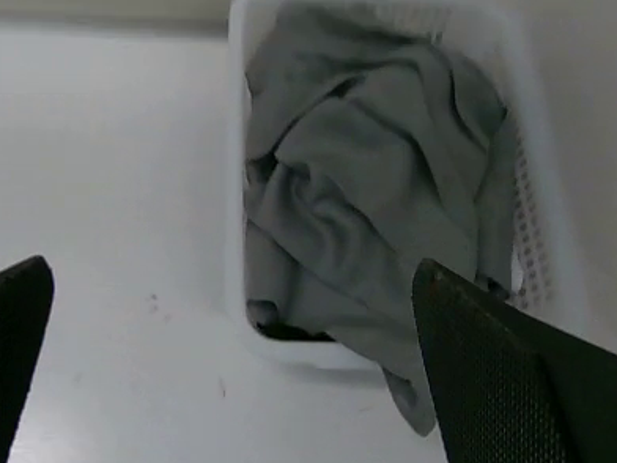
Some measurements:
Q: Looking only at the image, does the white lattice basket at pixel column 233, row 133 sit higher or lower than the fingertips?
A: higher
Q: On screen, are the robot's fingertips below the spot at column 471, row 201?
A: yes
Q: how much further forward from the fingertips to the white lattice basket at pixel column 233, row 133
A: 27.4 centimeters
